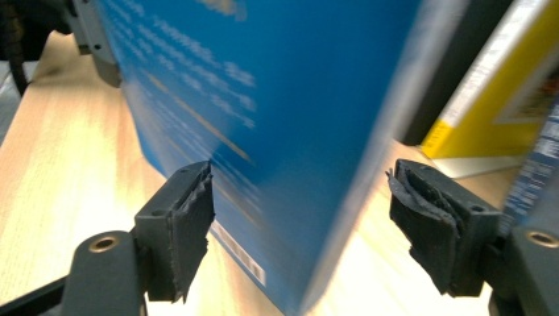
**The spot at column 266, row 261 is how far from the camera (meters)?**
0.144 m

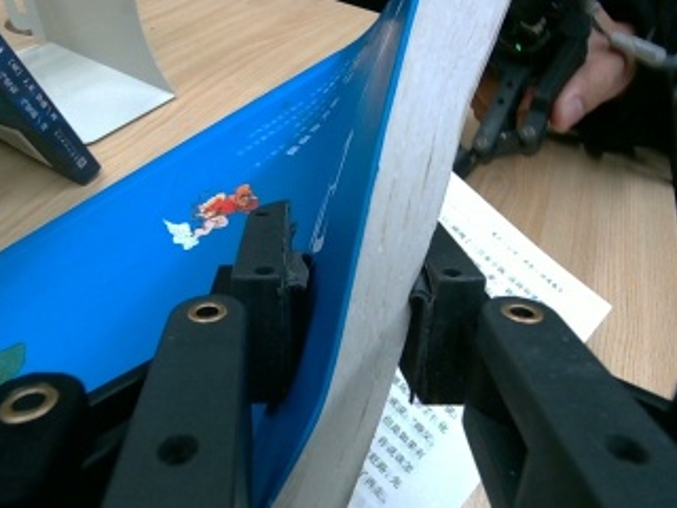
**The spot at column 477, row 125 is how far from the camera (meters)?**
0.356 m

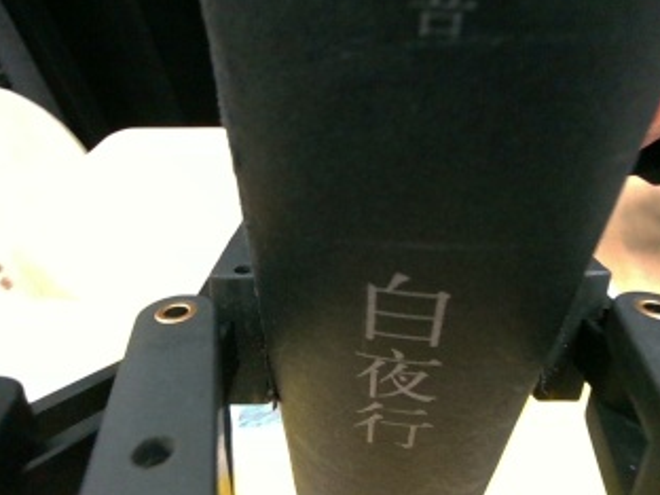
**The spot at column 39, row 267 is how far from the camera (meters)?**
0.337 m

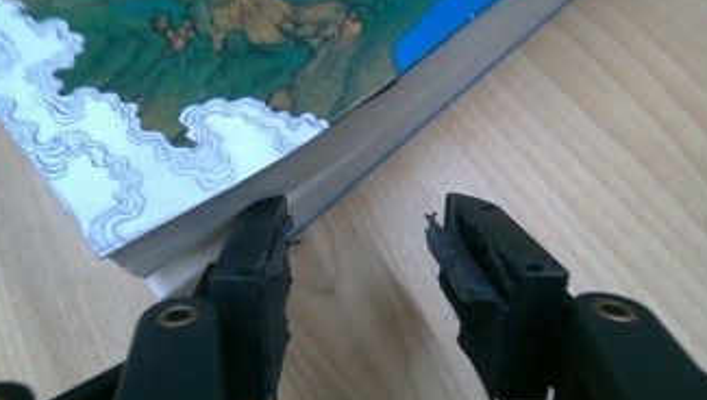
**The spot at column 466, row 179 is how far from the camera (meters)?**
0.135 m

